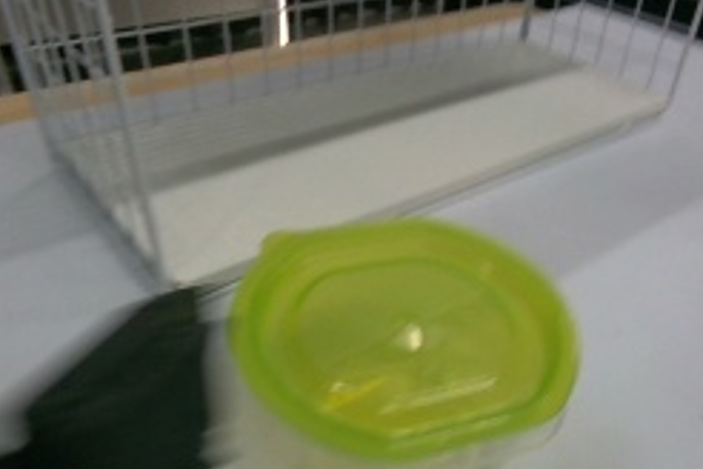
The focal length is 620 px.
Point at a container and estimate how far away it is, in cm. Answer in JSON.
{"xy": [407, 336], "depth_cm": 19.1}
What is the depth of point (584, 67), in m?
0.51
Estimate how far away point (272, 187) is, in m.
0.34
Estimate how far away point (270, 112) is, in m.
0.40
